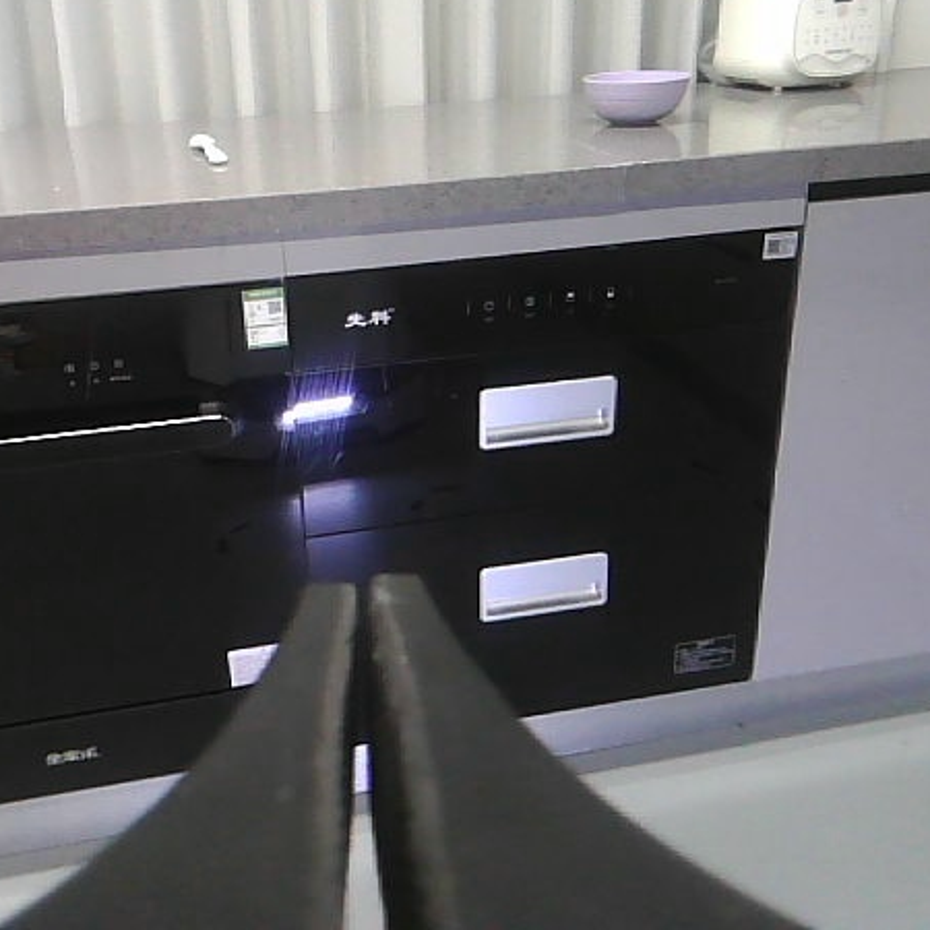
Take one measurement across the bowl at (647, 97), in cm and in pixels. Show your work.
True span ≈ 11.4 cm
Edges: (587, 97), (683, 97)
Apparent span = 683 - 587 = 96 px
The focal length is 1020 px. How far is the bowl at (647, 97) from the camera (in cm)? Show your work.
Distance from the camera = focal length * true span / apparent span = 1020 * 11.4 / 96 = 121.1 cm
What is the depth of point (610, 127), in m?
1.303
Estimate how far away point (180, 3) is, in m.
1.542
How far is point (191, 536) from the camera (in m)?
1.138
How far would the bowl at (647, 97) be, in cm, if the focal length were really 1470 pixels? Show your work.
Distance from the camera = focal length * true span / apparent span = 1470 * 11.4 / 96 = 174.6 cm
